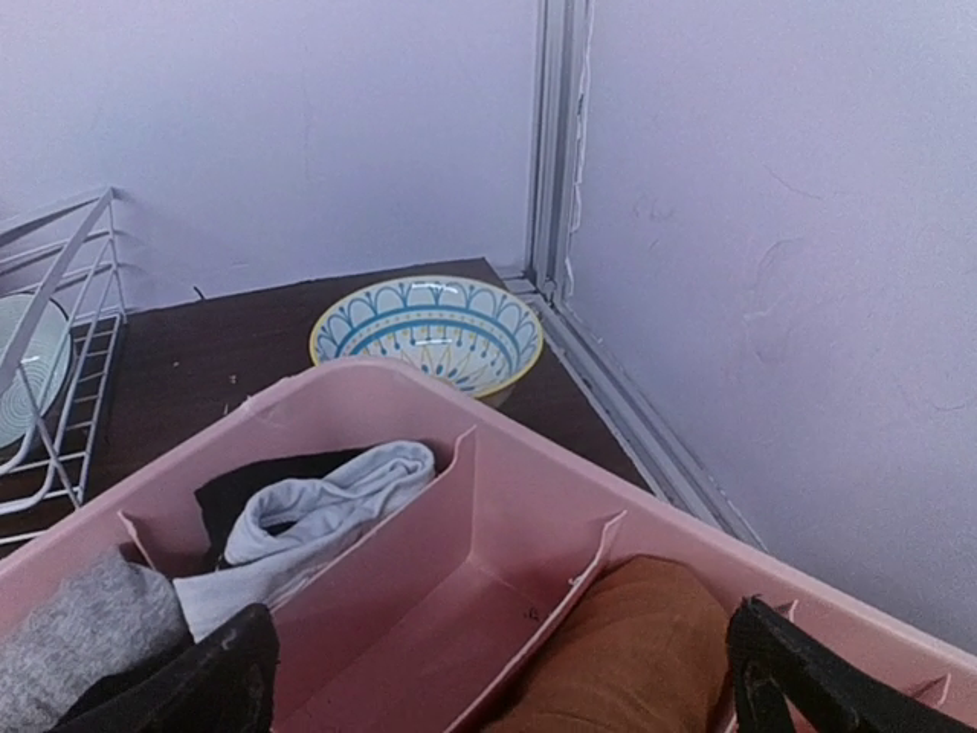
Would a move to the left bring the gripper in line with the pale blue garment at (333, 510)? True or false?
True.
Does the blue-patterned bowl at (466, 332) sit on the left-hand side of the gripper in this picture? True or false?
True.
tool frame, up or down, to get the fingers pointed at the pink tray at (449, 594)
Down.
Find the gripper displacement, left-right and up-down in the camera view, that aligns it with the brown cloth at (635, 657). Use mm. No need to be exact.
Right 33 millimetres, then down 23 millimetres.
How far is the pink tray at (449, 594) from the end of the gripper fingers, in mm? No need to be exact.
117 millimetres.
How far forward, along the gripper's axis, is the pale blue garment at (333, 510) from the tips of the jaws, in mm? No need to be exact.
59 millimetres.
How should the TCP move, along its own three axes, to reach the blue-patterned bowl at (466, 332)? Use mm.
Left 20 millimetres, then down 22 millimetres, then forward 237 millimetres.
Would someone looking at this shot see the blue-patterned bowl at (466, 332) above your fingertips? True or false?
True.
